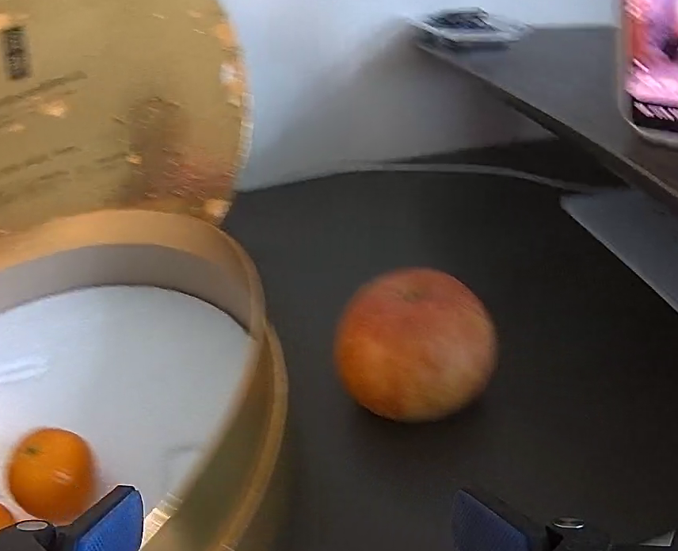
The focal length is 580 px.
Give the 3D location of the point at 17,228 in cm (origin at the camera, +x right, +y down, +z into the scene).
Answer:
(-25.2, -4.3, 41.6)

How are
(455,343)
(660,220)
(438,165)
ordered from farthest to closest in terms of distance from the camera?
(438,165) > (660,220) > (455,343)

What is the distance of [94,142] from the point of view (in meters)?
0.437

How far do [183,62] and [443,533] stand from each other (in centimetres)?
38.2

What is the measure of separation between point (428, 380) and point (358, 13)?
402mm

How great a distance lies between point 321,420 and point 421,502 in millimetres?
79

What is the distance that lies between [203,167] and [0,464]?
0.875 ft

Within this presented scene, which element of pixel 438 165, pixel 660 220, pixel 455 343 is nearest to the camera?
pixel 455 343

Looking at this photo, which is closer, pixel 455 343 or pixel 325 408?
pixel 455 343

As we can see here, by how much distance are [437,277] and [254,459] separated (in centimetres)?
13.7

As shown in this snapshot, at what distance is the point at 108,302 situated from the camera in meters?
0.417

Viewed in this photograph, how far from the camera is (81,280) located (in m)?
0.434

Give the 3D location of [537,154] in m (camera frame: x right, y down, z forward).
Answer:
(0.209, -0.132, 0.593)

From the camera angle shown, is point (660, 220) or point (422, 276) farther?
point (660, 220)

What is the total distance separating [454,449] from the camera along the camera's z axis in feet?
0.941

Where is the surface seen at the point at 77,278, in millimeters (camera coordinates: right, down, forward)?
(-205, -1, 433)

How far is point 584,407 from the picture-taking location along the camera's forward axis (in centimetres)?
29.8

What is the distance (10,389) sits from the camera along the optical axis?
0.351 meters

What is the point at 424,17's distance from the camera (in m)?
0.542

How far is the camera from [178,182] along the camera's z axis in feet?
1.478

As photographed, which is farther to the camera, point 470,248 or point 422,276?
point 470,248

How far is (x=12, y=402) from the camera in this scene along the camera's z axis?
0.339 m

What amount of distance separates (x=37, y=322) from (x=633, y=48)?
0.435m
